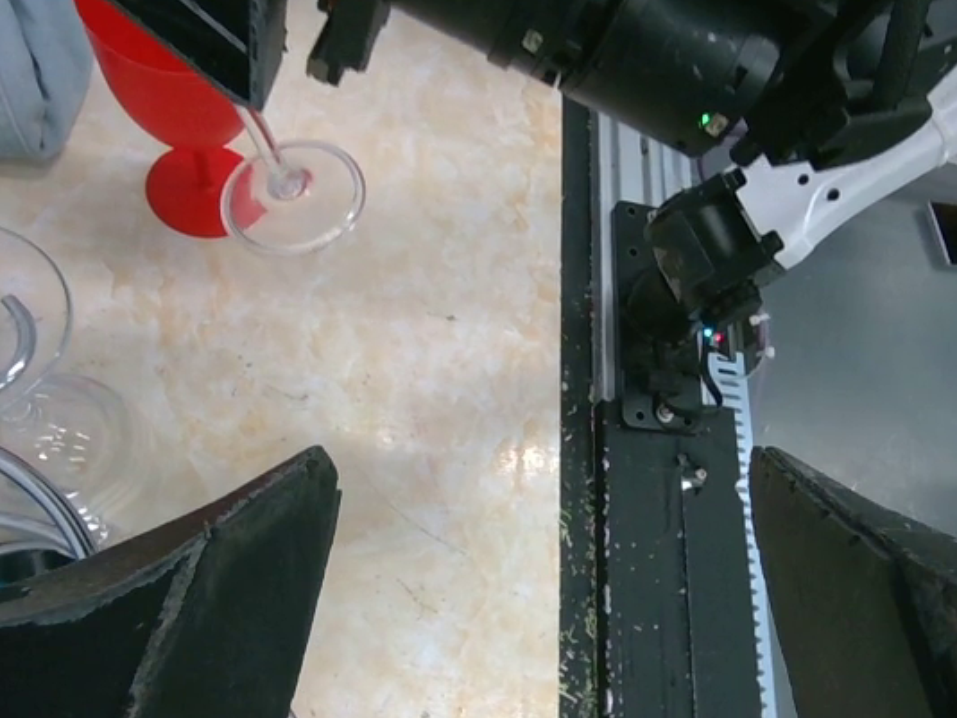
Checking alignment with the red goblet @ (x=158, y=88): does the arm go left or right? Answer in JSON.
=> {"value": "left"}
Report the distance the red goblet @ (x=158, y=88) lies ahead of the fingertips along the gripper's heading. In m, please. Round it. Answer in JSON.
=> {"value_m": 0.24}
